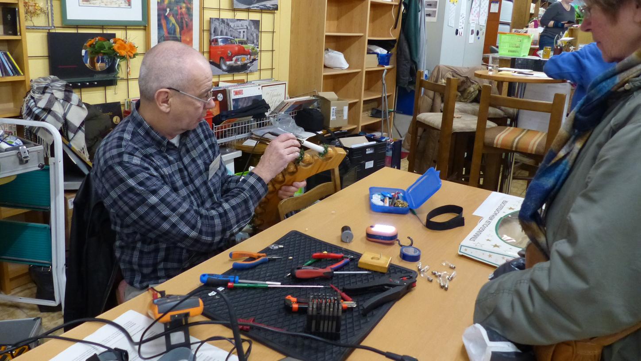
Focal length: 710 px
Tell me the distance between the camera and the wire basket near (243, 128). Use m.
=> about 3.10 meters
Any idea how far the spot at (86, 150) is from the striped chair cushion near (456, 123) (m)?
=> about 1.84 meters
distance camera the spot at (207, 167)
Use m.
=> about 1.95 meters
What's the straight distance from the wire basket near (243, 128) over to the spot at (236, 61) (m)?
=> about 0.53 meters
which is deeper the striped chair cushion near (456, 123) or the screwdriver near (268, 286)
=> the striped chair cushion
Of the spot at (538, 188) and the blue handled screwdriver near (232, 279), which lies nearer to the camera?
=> the spot at (538, 188)
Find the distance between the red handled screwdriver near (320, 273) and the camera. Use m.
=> about 1.55 meters
